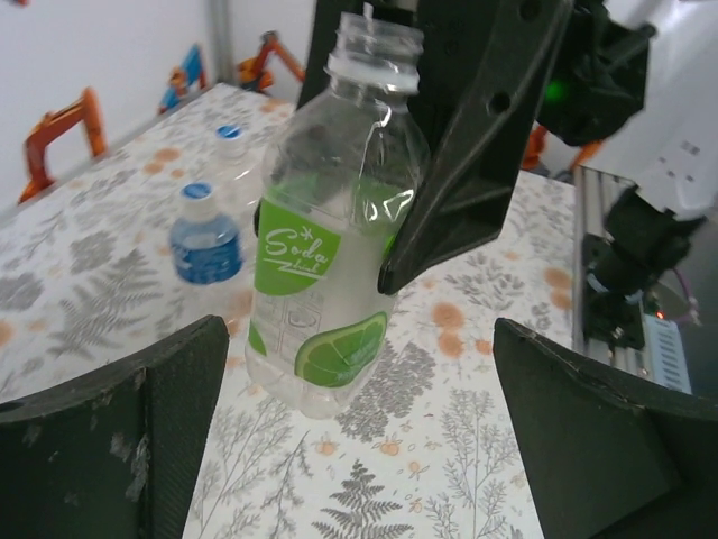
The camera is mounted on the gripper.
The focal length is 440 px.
[request] Depth-wise, the spot at x=605, y=440 or the spot at x=107, y=230: which comes first?
(A) the spot at x=605, y=440
(B) the spot at x=107, y=230
[reply] A
[request] Can you tell if the spot at x=675, y=457 is more than 33 mm away from the camera?
(A) Yes
(B) No
[reply] A
[request] What's the 3D distance the spot at x=45, y=380 to the spot at x=609, y=503?
(A) 481 mm
(B) 935 mm
(C) 247 mm
(D) 127 mm
[reply] A
